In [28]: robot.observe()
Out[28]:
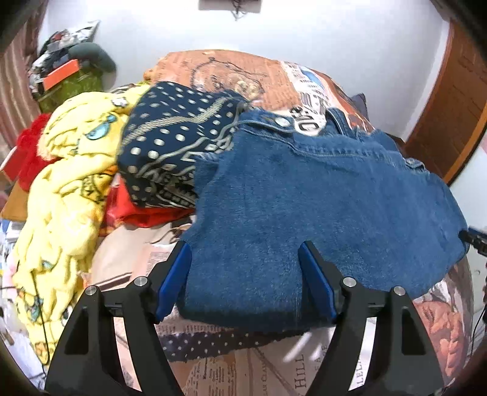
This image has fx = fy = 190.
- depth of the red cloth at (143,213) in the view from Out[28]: 9.0 in
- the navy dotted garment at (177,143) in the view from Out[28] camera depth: 7.1 in
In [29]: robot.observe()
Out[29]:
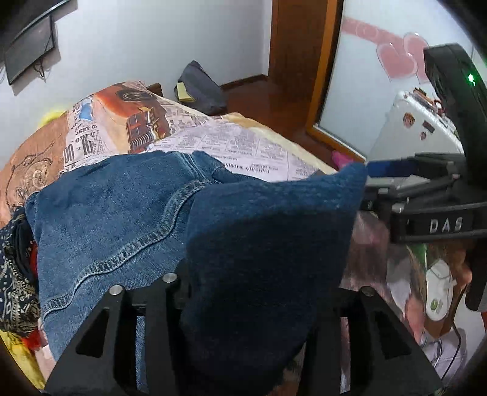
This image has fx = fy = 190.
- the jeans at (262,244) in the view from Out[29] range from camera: 2.3 in
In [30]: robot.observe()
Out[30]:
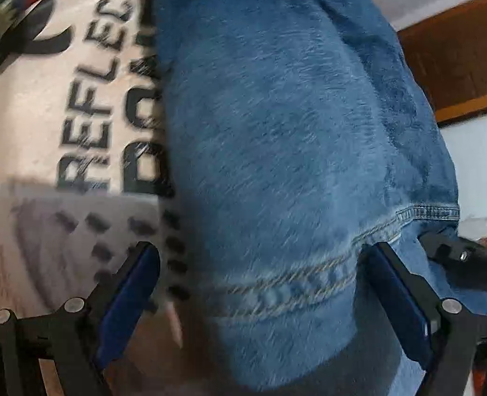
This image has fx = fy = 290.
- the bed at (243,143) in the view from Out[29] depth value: 11.1 in
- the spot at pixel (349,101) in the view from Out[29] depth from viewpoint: 33.2 in
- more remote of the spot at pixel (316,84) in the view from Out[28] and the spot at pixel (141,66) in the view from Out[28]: The spot at pixel (141,66) in the view from Out[28]
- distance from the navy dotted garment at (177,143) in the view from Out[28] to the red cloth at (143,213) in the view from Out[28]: 4.5 in
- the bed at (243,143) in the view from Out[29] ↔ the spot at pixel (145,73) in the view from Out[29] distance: 52.0 in
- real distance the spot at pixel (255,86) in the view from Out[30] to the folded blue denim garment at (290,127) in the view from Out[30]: 0.8 in
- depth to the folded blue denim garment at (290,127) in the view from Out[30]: 3.7 in
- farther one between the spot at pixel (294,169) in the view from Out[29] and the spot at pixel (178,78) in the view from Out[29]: The spot at pixel (178,78) in the view from Out[29]
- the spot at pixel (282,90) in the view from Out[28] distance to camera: 18.0 in
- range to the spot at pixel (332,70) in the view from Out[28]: 44.1 in
